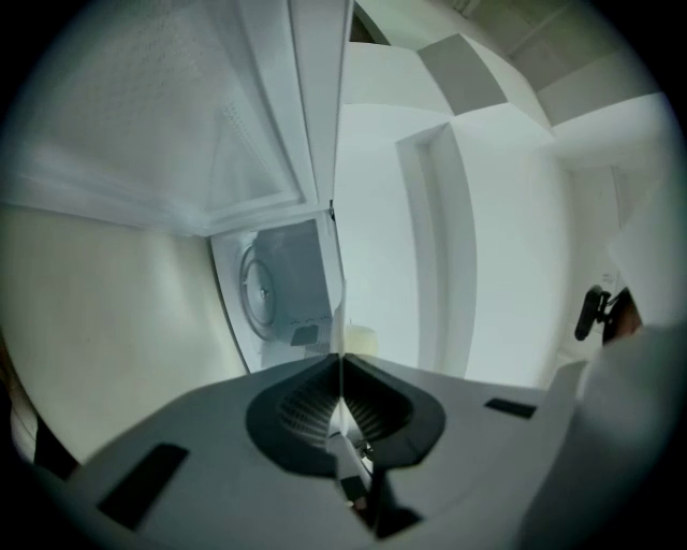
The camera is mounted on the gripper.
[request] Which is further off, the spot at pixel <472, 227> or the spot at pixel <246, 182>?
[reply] spot at pixel <472, 227>
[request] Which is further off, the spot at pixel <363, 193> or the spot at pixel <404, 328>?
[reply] spot at pixel <404, 328>
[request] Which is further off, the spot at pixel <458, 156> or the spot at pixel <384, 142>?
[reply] spot at pixel <384, 142>
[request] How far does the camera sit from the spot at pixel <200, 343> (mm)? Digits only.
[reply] 203
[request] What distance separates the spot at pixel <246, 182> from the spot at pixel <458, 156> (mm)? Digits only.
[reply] 630
